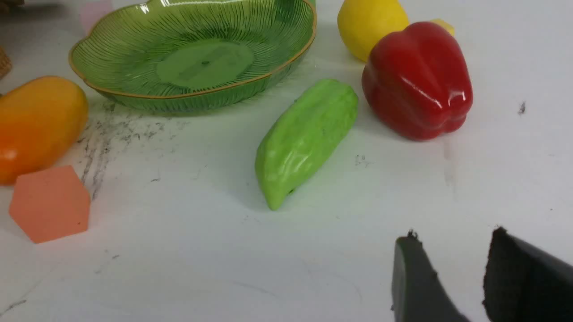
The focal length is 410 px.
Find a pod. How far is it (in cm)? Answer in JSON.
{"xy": [304, 139], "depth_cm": 27.6}
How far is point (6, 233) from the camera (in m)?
0.29
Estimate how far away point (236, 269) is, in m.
0.25
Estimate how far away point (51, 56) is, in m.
0.49
